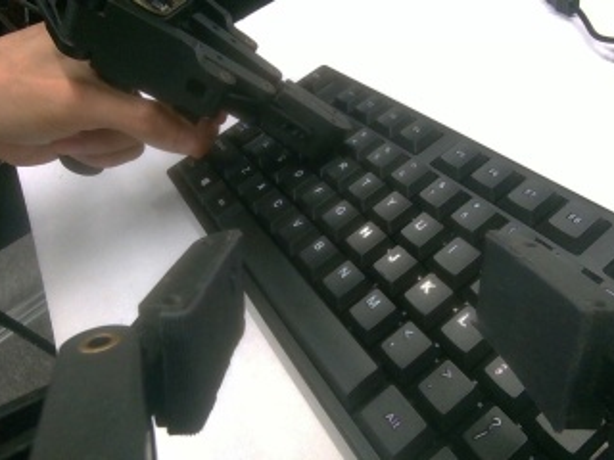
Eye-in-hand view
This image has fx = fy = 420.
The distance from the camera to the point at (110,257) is 10 inches.
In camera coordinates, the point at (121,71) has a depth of 7 inches.
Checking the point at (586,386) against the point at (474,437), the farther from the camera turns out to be the point at (474,437).
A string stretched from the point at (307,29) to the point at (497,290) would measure 13 inches.
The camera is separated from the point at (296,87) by 8 inches.
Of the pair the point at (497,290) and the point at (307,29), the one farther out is the point at (307,29).
